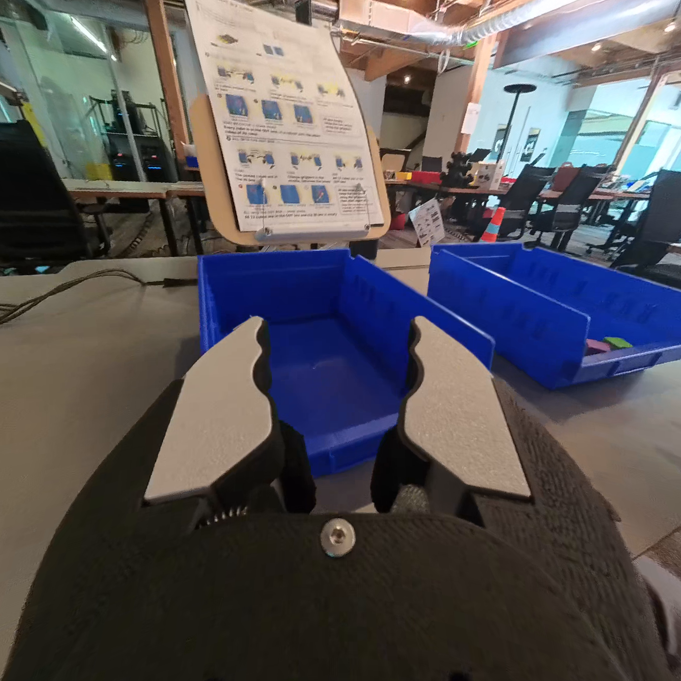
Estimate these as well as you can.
A straight line from the surface at (193,343) to the surface at (525,10) would be 589 cm long.
Ranking the surface at (525,10) and the surface at (629,444) by depth, the farther comes out as the surface at (525,10).
Looking through the camera, the surface at (193,343) is about 38 cm away.
In the real scene, the surface at (37,521) and the surface at (629,444) are separated by 49 cm, point to point.
The 3D distance between the surface at (336,349) and the surface at (356,322) comes to 6 cm.
The depth of the surface at (336,349) is 38 cm.
Weighing the surface at (517,60) against the surface at (356,322) for camera distance, the nearer is the surface at (356,322).
